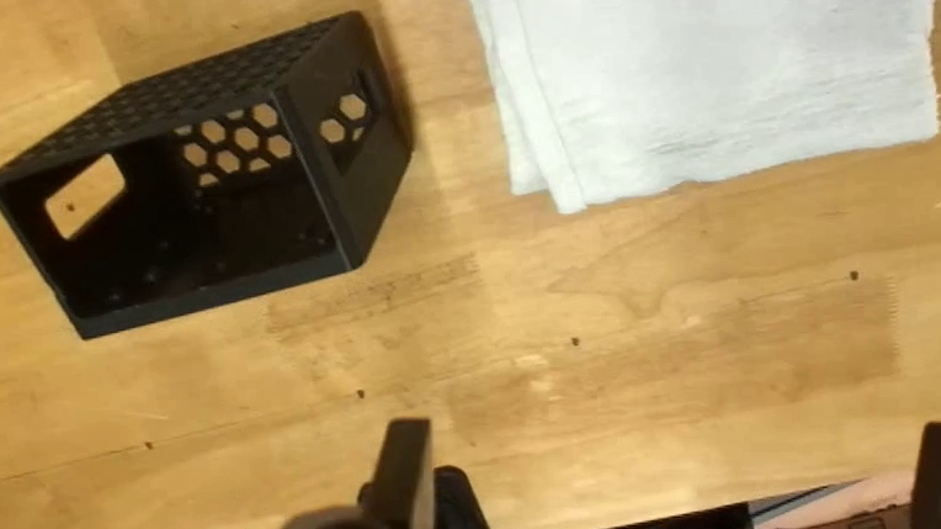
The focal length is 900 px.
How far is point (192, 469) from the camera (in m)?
0.607
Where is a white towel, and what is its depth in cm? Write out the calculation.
Pixel: (702, 5)
Edges: (485, 45), (928, 45)
Apparent size = 928 - 485 = 443 px
Real size: about 20.3 cm
Depth = focal length * real size / apparent size = 900 * 20.3 / 443 = 41.2 cm
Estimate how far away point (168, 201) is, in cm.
47.4
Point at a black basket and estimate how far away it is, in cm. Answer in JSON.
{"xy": [198, 200], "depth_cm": 49.0}
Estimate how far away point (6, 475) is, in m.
0.620
